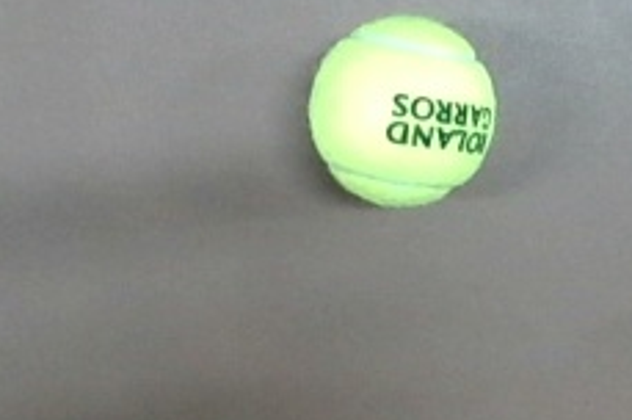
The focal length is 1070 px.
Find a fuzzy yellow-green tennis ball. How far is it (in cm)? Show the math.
Pixel: (404, 103)
Edge pixels: (402, 17), (402, 205)
Size in the image = 205 - 17 = 188 px
Real size ≈ 6.5 cm
Depth = focal length * real size / size in the image = 1070 * 6.5 / 188 = 37.0 cm
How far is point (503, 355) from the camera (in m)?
0.444
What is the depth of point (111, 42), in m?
0.419
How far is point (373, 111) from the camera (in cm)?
36.2
